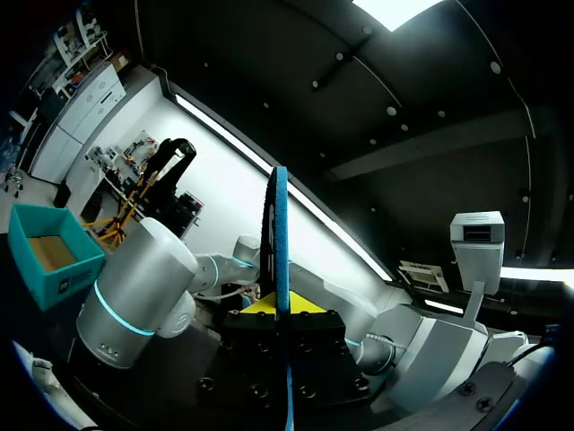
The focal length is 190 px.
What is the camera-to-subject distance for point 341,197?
3438 mm

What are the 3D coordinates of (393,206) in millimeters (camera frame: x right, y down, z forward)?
(1971, -240, 3069)

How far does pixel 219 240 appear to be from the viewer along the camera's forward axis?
9.522 ft

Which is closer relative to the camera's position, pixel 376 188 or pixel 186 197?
pixel 186 197

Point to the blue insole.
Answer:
(280, 233)

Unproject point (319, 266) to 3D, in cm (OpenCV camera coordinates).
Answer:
(67.4, 90.8, 362.4)

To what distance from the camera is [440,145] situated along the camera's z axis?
121.6 cm

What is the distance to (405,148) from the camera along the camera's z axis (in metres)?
1.60

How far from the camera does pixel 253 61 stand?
202.1 centimetres

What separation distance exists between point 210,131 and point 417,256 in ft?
15.72

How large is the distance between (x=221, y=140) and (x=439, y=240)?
14.629 feet

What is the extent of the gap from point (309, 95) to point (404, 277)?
156.59 inches

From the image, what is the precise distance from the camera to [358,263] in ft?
13.26

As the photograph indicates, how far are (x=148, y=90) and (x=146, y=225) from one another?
12.201 feet

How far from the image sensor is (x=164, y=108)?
258.6cm

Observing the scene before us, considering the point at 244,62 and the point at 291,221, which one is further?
the point at 291,221

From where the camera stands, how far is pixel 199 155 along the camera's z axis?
9.380 ft

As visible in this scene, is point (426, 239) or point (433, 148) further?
point (426, 239)
